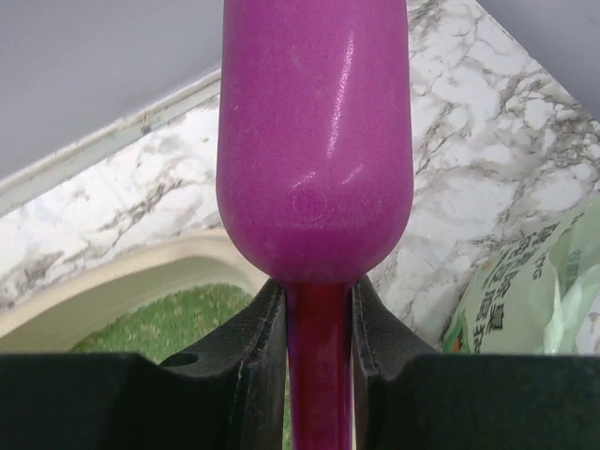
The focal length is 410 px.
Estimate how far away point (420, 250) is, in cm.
48.8
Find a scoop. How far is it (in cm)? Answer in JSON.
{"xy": [313, 161], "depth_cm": 10.3}
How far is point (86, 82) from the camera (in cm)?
41.7
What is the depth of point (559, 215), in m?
0.534
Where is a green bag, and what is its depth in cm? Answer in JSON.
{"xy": [532, 291], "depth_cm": 25.3}
